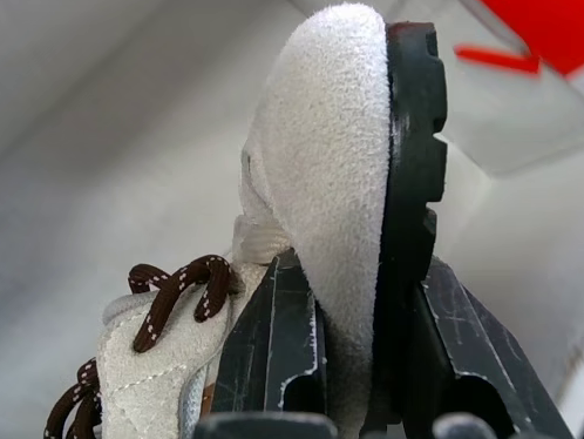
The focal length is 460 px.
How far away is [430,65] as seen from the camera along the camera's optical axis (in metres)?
0.067

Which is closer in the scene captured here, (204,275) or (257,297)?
(257,297)

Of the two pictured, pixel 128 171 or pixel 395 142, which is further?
pixel 128 171

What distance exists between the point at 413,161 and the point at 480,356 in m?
0.028

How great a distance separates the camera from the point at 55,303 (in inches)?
7.60

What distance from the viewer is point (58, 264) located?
0.195 m

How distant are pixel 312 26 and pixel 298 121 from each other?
1.6 centimetres

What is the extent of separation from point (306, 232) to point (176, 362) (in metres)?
0.053

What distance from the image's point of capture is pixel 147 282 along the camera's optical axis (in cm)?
12.9

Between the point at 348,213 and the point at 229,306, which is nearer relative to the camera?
the point at 348,213

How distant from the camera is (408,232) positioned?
6.5 centimetres

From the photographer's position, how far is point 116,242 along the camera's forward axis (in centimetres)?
20.2

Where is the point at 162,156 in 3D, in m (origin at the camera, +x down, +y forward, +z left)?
(-0.027, 0.210, 0.057)

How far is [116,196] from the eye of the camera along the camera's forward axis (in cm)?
20.4

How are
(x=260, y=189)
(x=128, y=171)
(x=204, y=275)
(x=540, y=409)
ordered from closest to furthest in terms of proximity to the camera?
(x=540, y=409) < (x=260, y=189) < (x=204, y=275) < (x=128, y=171)

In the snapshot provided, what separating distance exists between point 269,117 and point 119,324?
2.62 inches

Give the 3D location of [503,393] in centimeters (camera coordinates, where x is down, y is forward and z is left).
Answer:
(2.3, 5.8, -2.7)

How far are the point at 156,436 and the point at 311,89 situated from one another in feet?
0.250

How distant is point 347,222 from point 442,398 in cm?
2.7

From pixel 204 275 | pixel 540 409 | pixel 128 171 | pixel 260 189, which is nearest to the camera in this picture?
pixel 540 409

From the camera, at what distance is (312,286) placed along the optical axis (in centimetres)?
6.9

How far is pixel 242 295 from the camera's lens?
0.110m

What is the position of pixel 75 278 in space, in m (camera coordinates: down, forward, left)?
(0.025, 0.196, 0.090)
